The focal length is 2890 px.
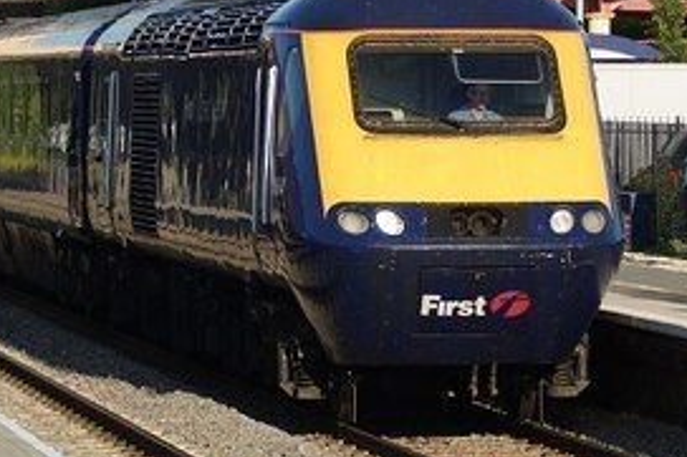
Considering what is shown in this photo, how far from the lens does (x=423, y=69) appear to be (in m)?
19.9

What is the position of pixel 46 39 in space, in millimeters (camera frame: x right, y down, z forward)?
(-3280, -2094, 31842)

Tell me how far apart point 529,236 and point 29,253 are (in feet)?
49.3

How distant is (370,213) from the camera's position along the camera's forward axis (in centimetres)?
1908

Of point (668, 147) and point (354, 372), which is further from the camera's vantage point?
point (668, 147)

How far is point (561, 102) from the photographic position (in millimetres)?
20001

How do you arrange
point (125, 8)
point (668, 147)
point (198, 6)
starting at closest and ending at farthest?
point (198, 6)
point (125, 8)
point (668, 147)

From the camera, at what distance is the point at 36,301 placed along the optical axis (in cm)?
3384

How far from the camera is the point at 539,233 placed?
19356 mm

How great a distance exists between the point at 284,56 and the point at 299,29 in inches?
8.6

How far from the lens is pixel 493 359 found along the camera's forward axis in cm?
1944

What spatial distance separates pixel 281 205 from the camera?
19.7 metres

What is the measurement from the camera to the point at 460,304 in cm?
1910

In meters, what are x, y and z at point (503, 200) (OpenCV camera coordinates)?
(1.08, -0.19, 19.38)

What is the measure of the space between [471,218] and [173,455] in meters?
2.60

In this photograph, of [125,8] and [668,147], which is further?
[668,147]

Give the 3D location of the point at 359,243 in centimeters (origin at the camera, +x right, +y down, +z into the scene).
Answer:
(11, 10, 1893)

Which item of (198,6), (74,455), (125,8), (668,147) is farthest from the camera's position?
(668,147)

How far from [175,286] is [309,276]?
20.6 ft

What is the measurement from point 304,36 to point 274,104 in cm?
57

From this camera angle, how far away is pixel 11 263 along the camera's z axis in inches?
1385

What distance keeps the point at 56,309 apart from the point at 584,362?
12.6 m
